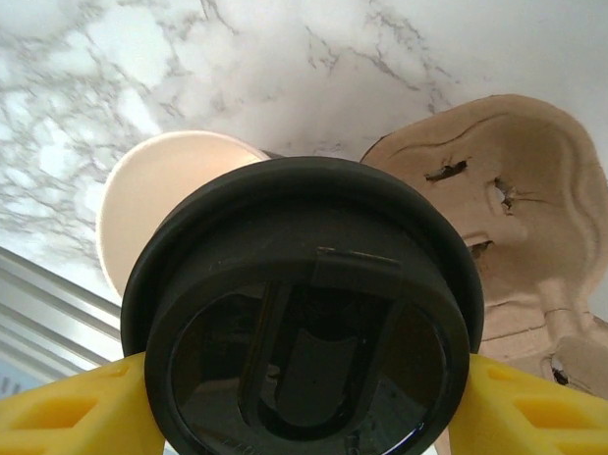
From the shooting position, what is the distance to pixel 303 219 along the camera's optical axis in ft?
0.252

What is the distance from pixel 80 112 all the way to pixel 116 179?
153 mm

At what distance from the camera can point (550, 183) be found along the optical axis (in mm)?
171

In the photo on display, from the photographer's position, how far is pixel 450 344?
0.078 metres

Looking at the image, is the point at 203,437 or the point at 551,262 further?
the point at 551,262

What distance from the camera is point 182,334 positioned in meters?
0.075

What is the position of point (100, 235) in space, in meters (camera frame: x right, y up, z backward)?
(-0.079, -0.003, -0.149)

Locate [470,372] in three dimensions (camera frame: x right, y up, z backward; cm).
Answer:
(3.6, -3.1, -8.2)

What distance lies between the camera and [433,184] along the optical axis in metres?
0.212

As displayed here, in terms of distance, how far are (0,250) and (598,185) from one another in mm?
383

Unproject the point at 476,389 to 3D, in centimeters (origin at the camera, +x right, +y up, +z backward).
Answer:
(3.4, -3.2, -7.6)

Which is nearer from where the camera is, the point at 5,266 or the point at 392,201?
the point at 392,201

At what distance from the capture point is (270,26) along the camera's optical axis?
0.227 metres

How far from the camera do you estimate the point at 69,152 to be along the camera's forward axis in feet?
0.875

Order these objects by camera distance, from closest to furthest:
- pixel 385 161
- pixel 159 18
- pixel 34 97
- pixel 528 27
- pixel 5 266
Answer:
1. pixel 385 161
2. pixel 528 27
3. pixel 159 18
4. pixel 34 97
5. pixel 5 266

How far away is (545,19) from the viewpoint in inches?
7.99

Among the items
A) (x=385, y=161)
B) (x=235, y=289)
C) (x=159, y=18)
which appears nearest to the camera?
(x=235, y=289)

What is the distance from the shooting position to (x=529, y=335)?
178 millimetres

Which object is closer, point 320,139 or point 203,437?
point 203,437

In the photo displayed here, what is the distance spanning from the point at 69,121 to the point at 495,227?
28.0 centimetres

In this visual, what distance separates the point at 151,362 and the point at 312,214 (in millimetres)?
44
